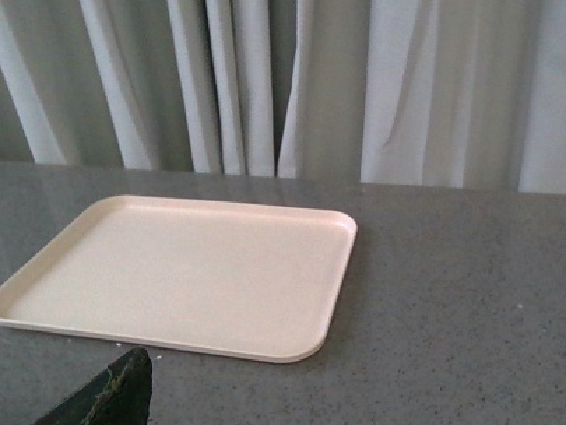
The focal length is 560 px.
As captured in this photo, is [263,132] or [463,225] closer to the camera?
[463,225]

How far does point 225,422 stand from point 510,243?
347 millimetres

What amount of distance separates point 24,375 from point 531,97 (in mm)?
550

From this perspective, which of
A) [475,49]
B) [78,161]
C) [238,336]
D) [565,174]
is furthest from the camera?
[78,161]

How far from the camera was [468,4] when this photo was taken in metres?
0.538

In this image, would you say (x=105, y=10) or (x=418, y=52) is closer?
(x=418, y=52)

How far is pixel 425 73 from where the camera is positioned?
0.578 m

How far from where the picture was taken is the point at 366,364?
1.401 feet

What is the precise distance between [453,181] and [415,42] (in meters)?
0.183

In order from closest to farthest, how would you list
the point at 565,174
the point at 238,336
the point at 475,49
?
the point at 238,336
the point at 475,49
the point at 565,174

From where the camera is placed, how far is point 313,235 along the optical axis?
59.9cm

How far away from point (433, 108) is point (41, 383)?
0.455 m

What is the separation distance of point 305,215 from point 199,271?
0.140 metres

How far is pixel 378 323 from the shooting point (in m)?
0.468

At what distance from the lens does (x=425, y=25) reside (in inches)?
21.39

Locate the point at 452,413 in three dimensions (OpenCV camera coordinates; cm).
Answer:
(11.9, 14.2, 37.7)

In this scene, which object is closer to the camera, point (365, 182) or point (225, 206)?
point (225, 206)

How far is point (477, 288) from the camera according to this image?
49.8 cm

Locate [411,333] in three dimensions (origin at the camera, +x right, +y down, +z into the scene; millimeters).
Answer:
(108, 101, 453)

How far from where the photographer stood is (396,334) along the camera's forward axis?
0.453m

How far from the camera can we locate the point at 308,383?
41.4 centimetres

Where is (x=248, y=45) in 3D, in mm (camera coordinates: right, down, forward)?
(-37, -183, 629)

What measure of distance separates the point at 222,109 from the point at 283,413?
0.396 meters
